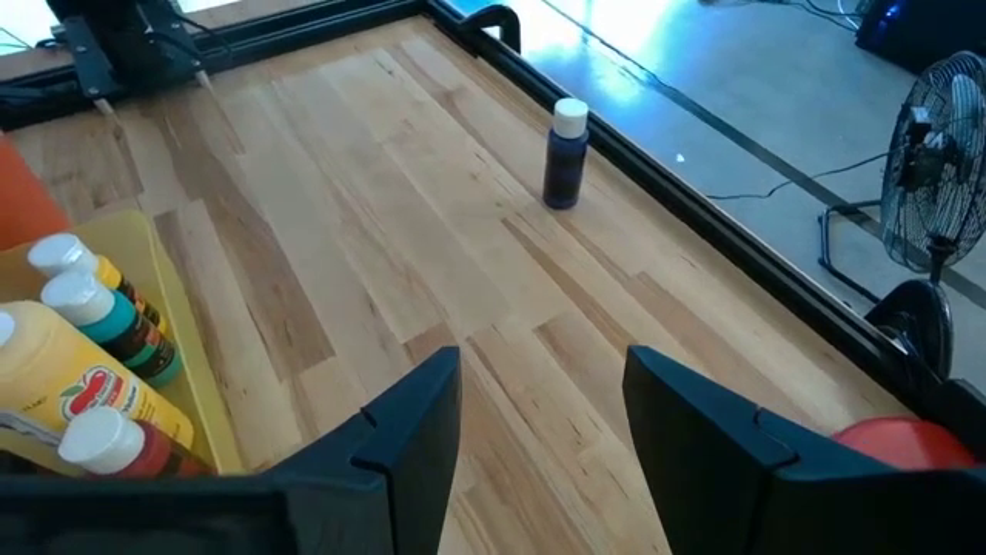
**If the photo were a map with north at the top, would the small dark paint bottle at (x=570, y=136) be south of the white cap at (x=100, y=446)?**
no

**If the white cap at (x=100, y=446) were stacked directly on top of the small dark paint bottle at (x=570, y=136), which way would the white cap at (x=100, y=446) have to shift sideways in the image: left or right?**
right

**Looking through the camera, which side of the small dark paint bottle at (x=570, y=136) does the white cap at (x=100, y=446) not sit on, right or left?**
right

